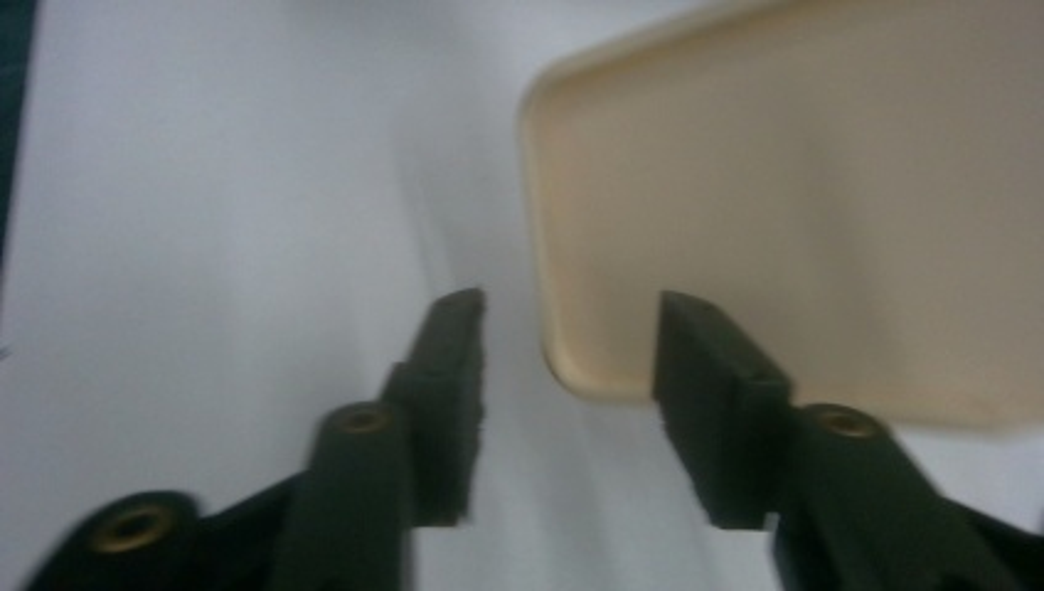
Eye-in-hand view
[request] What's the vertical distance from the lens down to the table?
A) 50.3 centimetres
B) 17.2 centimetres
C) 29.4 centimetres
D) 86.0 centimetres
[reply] B) 17.2 centimetres
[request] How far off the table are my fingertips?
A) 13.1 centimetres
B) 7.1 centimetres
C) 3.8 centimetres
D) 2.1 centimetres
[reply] B) 7.1 centimetres
